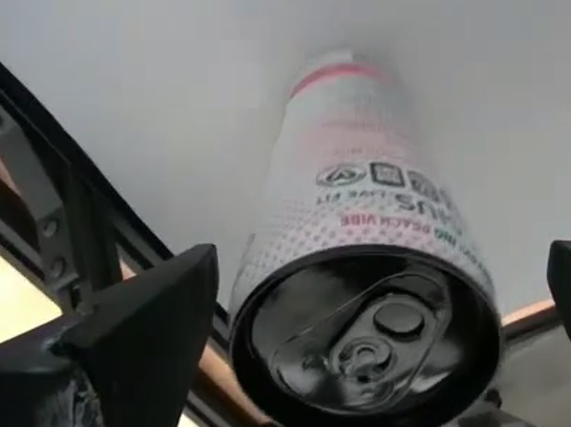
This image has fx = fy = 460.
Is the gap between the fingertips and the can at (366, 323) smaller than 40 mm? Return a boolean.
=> True
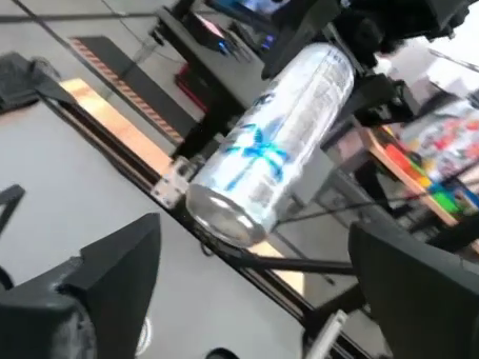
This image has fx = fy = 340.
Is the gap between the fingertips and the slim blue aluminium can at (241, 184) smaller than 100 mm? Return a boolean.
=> True
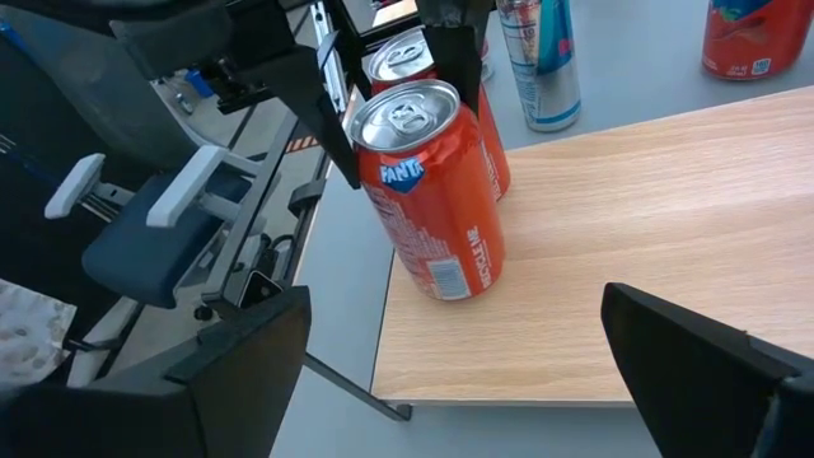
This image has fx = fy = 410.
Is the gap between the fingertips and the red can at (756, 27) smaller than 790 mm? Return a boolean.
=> True
